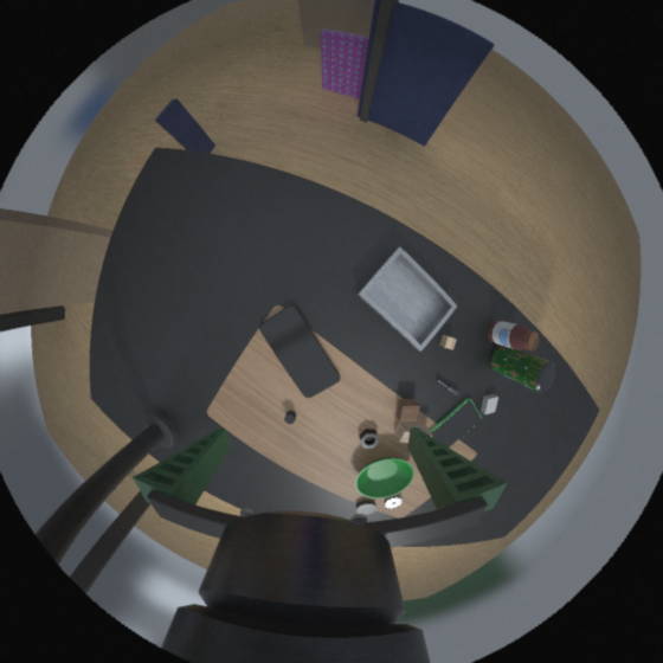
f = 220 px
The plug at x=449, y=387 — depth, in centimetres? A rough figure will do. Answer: I'd estimate 35 centimetres.
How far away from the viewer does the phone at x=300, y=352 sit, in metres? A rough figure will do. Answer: Maybe 0.34 metres.
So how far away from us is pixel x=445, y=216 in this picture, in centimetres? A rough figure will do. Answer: About 102 centimetres.
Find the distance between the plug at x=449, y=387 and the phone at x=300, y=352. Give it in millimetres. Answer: It's about 269 millimetres.
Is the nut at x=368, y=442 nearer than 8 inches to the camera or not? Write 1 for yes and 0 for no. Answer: 0
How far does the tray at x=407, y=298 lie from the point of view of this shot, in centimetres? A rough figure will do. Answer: It's roughly 34 centimetres from the lens.
